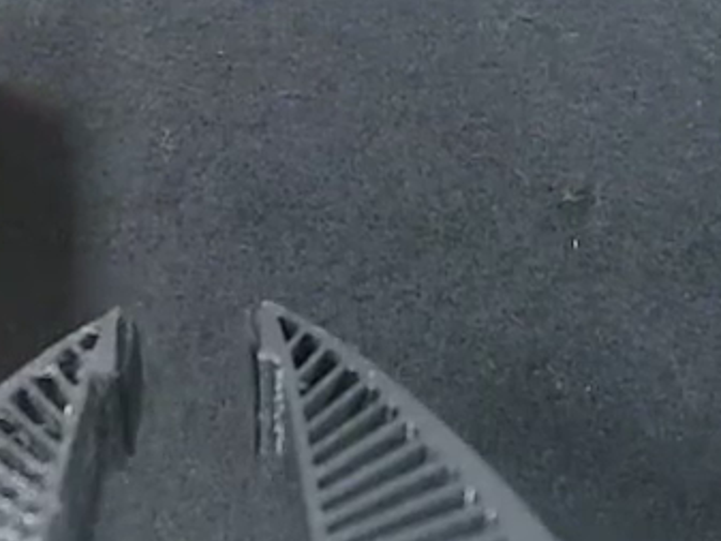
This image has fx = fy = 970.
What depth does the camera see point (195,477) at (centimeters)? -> Its depth is about 20.7 cm.
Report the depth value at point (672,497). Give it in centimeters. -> Estimated at 20.8 cm.
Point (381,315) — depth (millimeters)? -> Depth: 228 mm.
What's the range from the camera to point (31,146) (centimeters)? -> Roughly 25.6 cm.
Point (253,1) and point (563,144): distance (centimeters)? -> Looks like 10.1 cm.
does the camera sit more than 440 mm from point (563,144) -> nope
